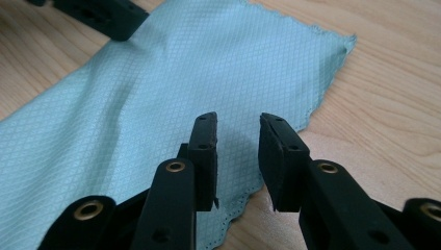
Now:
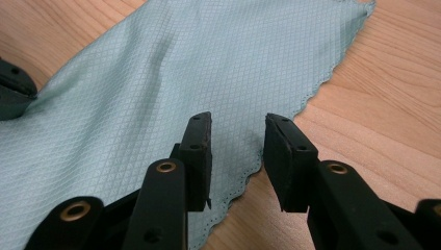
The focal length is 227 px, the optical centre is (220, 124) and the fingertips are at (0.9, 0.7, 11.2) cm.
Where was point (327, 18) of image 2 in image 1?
[305, 52]
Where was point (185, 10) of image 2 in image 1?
[152, 47]
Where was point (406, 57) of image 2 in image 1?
[390, 96]
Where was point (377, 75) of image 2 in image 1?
[358, 118]
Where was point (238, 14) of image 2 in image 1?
[209, 49]
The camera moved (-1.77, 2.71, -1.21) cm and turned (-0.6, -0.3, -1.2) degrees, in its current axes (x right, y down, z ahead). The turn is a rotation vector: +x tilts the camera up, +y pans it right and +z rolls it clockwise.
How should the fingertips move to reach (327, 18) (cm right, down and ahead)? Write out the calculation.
Match in image 1: (305, 52)
Lens distortion: small
Without the rotation = (305, 52) rotated by (0.6, 0.3, 1.2) degrees = (308, 51)
Shift in y = 51 − 18 = 33 px
Pixels from centre = 51 − 124 = -73 px
Depth = (focal length × move down − pixels from centre × move ahead) ÷ shift = (227 × 2.71 − (-73) × (-1.21)) ÷ 33 = (615.17 − 88.33) ÷ 33 = 526.84 ÷ 33 = 16.0 cm
Right of the camera = (x − centre x) × depth ÷ focal length = (327 − 220) × 16.0 ÷ 227 = 7.5 cm
Down from the camera = (y − centre y) × depth ÷ focal length = (18 − 124) × 16.0 ÷ 227 = -7.5 cm
Offset = (right, down, depth) − fingertips = (7.5, -7.5, 16.0) − (0.9, 0.7, 11.2) = (6.6, -8.2, 4.8) cm
Between the fingers? no
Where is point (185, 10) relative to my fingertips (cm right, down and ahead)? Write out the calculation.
Match in image 1: (152, 47)
Lens distortion: small
Without the rotation = (152, 47) rotated by (0.6, 0.3, 1.2) degrees = (155, 43)
Shift in y = 43 − 10 = 33 px
Pixels from centre = 43 − 124 = -81 px
Depth = (focal length × move down − pixels from centre × move ahead) ÷ shift = (227 × 2.71 − (-81) × (-1.21)) ÷ 33 = (615.17 − 98.01) ÷ 33 = 517.16 ÷ 33 = 15.7 cm
Right of the camera = (x − centre x) × depth ÷ focal length = (185 − 220) × 15.7 ÷ 227 = -2.4 cm
Down from the camera = (y − centre y) × depth ÷ focal length = (10 − 124) × 15.7 ÷ 227 = -7.9 cm
Offset = (right, down, depth) − fingertips = (-2.4, -7.9, 15.7) − (0.9, 0.7, 11.2) = (-3.3, -8.6, 4.5) cm
Between the fingers? no
